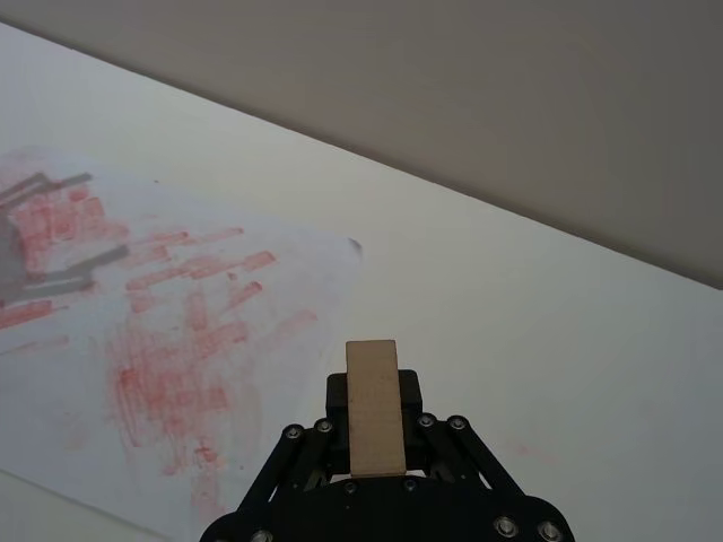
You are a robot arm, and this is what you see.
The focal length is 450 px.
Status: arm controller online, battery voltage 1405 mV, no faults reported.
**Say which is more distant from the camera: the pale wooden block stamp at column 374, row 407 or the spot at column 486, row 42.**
The spot at column 486, row 42.

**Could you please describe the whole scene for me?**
A black gripper holds a light brown block above a white surface. To the left lies a white sheet covered in red smudges and streaks, with a grey shadow falling across part of it. A plain greyish-beige area fills the upper right.

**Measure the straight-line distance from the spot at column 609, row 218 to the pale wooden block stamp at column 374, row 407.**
0.28 m.

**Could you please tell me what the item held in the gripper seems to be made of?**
It appears to be made of wood.

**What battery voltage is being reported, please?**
1405 mV

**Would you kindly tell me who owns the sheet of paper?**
Sorry, the photo can't show that.

